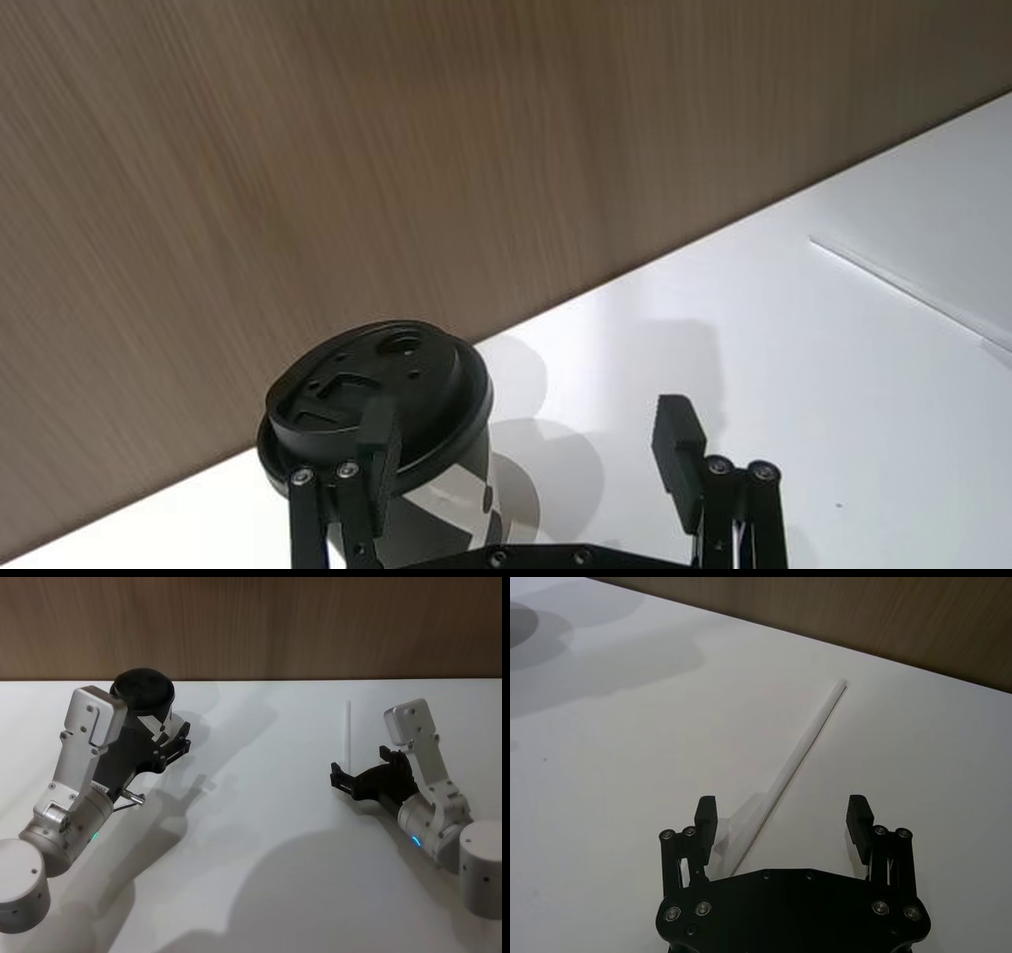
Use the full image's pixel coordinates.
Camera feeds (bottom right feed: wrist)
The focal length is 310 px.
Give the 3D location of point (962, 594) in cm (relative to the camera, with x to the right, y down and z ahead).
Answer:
(16.7, -14.2, 25.5)

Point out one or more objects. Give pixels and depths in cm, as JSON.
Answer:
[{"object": "white table", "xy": [611, 772], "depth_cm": 21.0}, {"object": "straw", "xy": [813, 737], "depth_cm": 24.8}]

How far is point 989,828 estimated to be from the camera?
0.205m

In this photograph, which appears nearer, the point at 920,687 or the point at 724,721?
the point at 724,721

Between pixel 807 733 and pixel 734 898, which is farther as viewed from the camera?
pixel 807 733

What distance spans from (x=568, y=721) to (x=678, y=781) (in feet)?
0.323

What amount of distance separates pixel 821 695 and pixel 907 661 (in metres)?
0.108

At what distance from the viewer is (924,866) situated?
0.187m

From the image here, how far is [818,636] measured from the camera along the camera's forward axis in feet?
1.041

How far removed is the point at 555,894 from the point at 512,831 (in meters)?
0.050

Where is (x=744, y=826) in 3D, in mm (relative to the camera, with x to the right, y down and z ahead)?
(-11, 40, 195)

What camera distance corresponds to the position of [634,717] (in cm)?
23.8

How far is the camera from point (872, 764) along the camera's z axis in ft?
0.793

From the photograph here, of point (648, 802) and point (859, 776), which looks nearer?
point (648, 802)

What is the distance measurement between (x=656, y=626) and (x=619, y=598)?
0.217 feet

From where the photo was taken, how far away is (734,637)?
1.012ft

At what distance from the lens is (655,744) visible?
0.227 metres

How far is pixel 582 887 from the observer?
167 mm
